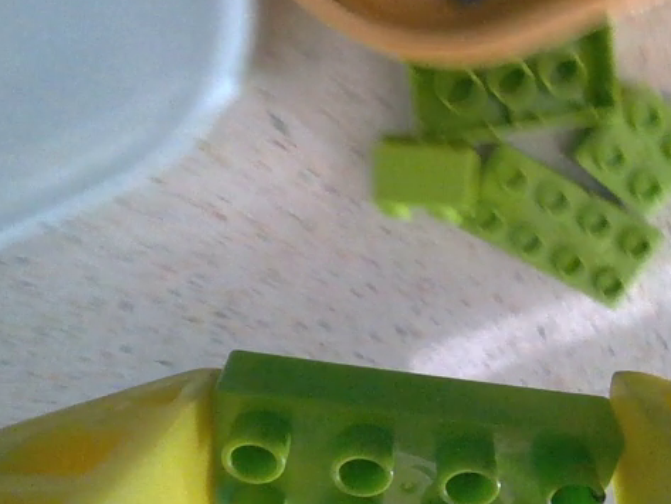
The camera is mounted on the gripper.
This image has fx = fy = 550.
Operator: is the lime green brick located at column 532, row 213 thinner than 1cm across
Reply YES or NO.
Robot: NO
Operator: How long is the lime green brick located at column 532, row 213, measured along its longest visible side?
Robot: Around 6.1cm
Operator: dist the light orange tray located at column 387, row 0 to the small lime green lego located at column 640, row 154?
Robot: Around 9.5cm
